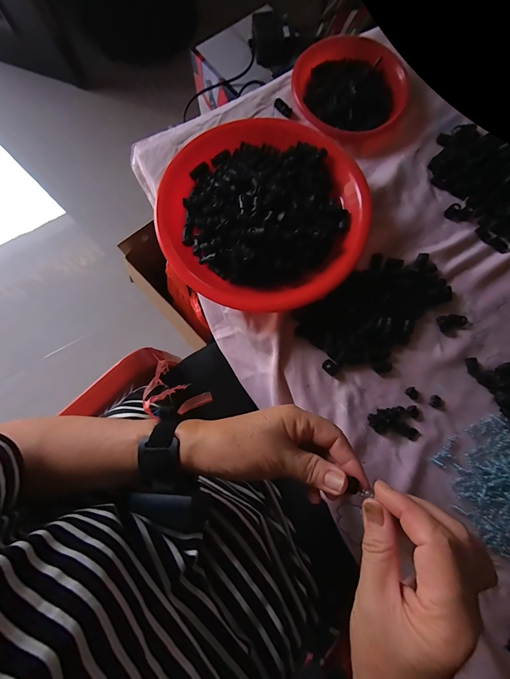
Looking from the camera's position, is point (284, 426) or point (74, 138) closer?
point (284, 426)

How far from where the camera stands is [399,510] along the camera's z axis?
0.199 m

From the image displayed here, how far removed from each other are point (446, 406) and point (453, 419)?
1.8cm

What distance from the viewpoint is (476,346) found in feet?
1.245

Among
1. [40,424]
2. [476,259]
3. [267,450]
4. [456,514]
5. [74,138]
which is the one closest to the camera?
[267,450]

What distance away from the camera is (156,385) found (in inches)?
11.96

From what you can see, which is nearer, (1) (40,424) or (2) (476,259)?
(1) (40,424)

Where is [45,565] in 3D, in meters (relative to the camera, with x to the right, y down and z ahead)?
(-0.130, 0.141, 0.185)

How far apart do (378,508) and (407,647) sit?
0.227ft

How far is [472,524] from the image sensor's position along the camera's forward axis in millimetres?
337

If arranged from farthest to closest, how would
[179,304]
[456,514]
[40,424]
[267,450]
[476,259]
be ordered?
1. [179,304]
2. [476,259]
3. [456,514]
4. [40,424]
5. [267,450]

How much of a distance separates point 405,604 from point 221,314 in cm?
33.7

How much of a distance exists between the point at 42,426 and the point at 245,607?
256mm

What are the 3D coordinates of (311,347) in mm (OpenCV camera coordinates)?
(71, 10, 370)

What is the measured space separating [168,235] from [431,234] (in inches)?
13.63

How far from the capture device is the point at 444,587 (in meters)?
0.170

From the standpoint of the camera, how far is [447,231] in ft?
1.326

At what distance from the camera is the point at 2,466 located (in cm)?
22.8

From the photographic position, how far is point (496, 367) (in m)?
0.372

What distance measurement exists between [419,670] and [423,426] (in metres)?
0.235

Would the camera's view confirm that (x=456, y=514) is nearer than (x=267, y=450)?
No

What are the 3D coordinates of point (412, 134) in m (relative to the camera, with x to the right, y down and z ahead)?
(0.222, -0.289, 0.420)

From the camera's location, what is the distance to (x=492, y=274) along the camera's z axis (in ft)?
1.286
